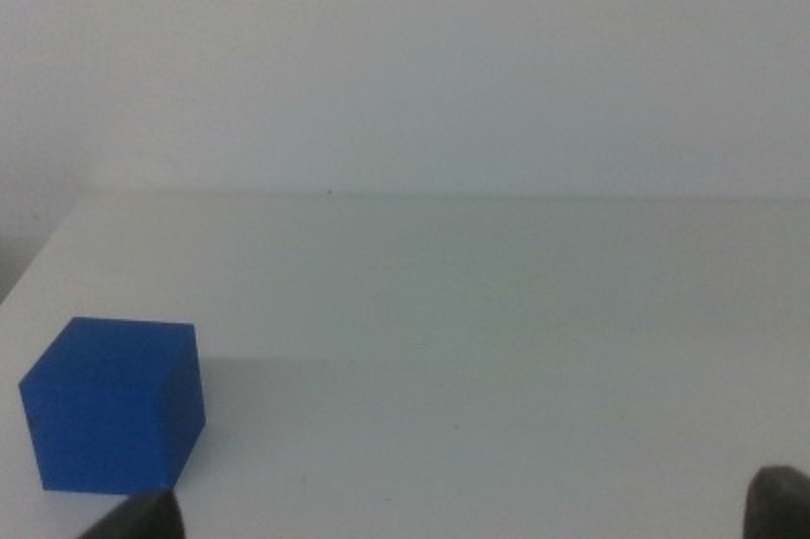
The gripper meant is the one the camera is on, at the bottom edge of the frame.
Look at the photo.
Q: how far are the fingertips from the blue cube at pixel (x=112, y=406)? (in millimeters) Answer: I'd put it at 261 mm.
